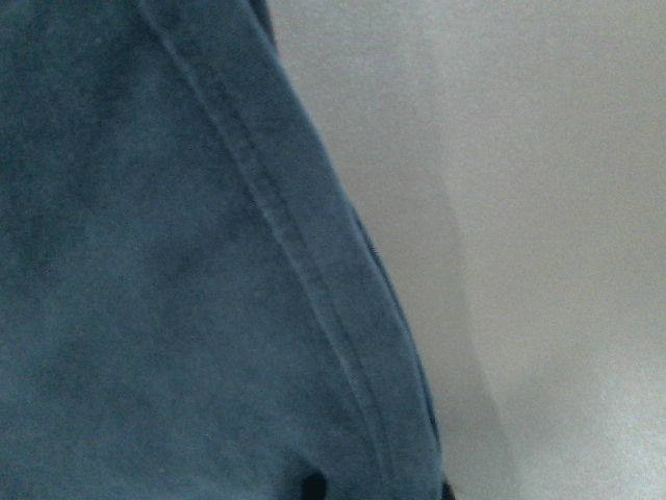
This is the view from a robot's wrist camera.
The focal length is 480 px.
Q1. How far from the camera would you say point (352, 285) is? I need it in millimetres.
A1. It's roughly 124 millimetres from the lens.

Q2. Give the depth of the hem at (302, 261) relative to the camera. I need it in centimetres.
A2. Approximately 12.3 centimetres.

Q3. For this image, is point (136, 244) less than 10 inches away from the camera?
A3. Yep.

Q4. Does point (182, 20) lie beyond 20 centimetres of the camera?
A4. Nope.

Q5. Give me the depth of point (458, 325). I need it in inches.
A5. Depth: 5.3 inches.

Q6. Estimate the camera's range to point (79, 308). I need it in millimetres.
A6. I'd estimate 131 millimetres.

